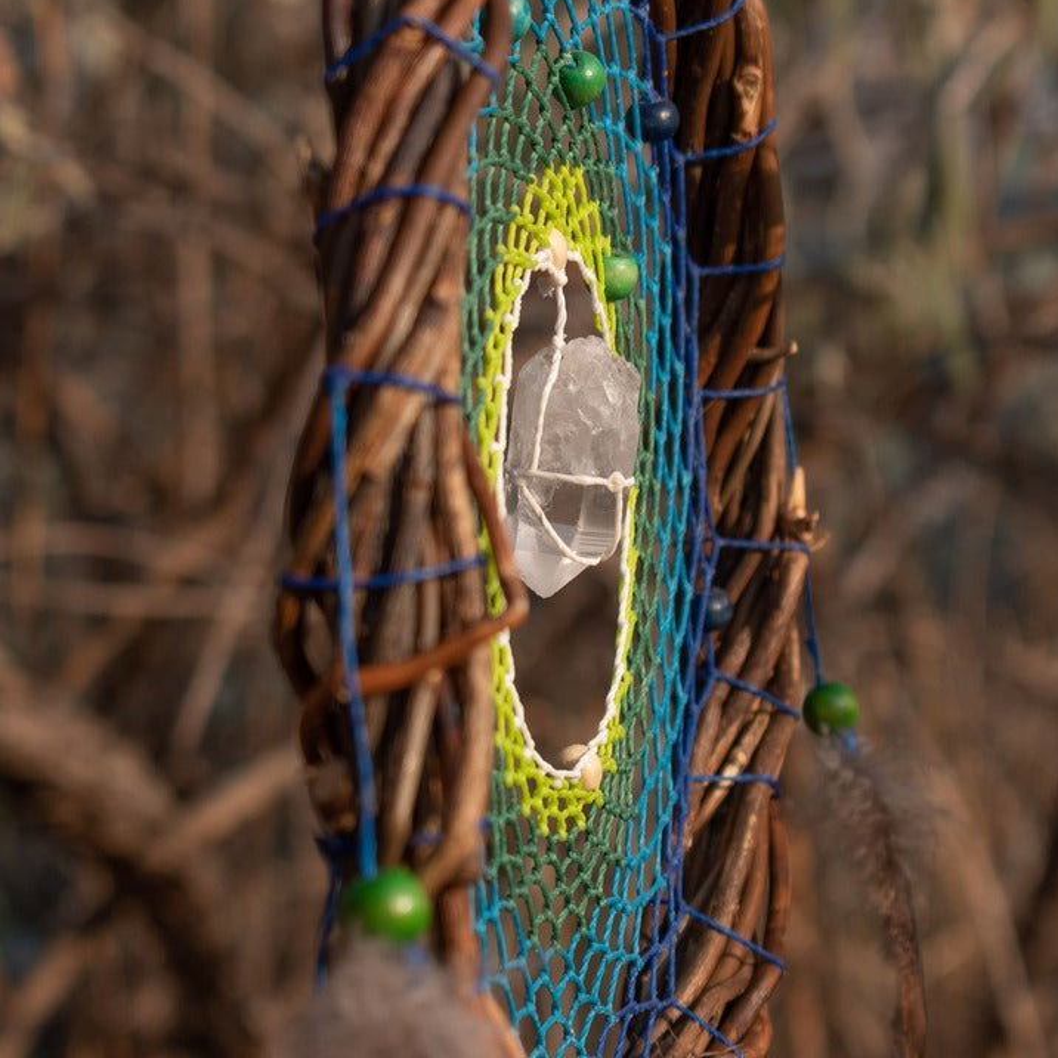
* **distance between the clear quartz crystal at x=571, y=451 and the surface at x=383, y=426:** 10.3 centimetres
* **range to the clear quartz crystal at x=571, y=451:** 44.0 centimetres
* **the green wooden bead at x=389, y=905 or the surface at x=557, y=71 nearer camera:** The green wooden bead at x=389, y=905
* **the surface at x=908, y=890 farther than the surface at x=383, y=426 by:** 17.0 centimetres
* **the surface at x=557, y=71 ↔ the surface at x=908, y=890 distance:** 18.9 centimetres
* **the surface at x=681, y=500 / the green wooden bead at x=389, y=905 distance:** 18.7 centimetres
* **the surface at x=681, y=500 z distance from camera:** 49.9 centimetres
